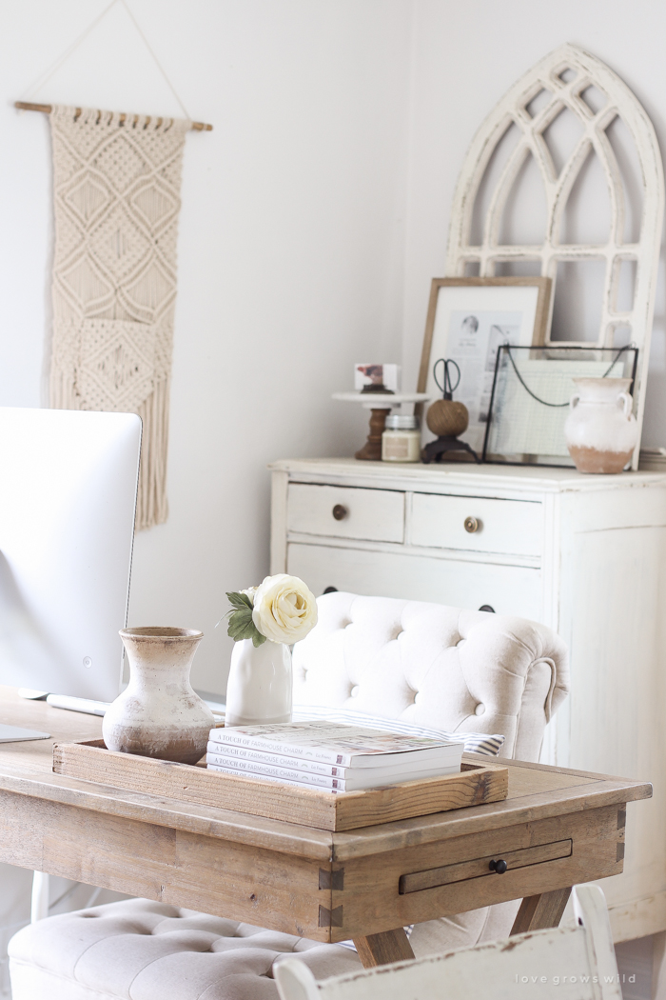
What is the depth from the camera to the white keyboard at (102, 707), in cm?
435.9
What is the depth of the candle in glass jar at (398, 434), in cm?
560.8
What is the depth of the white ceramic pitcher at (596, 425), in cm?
521.6
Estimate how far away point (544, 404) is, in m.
5.526
